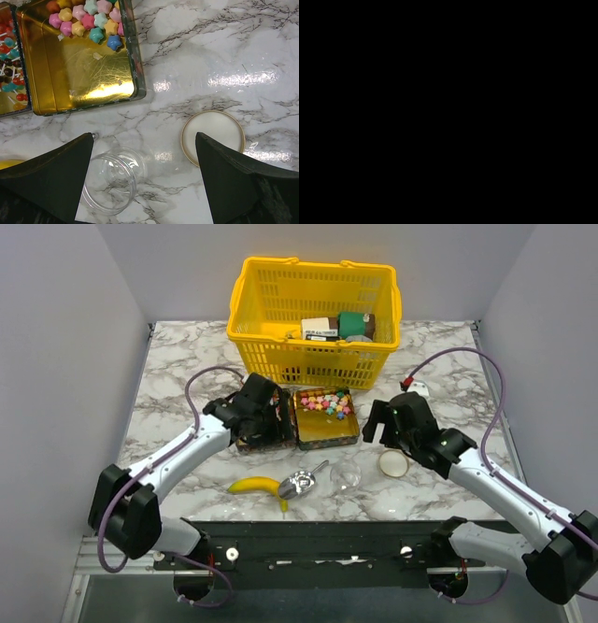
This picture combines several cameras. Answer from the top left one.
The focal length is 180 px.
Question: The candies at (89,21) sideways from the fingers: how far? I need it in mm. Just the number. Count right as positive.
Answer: -88

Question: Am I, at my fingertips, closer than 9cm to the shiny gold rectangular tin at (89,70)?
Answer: No

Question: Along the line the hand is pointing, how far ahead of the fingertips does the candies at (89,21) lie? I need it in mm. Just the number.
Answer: 212

